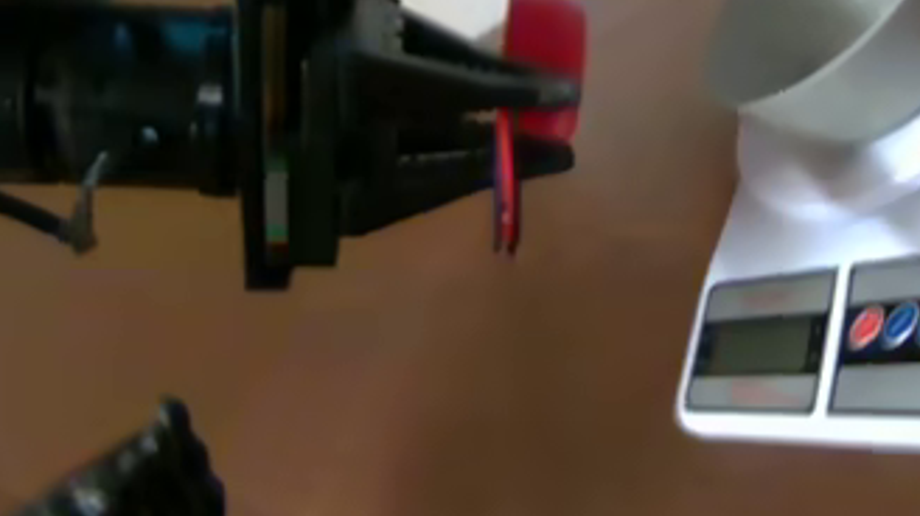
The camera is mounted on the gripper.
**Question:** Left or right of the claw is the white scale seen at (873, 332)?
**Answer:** right

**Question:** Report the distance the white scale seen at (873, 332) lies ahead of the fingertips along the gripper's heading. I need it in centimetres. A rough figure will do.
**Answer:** 17 cm

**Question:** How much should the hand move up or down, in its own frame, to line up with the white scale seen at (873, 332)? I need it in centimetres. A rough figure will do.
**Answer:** 11 cm down

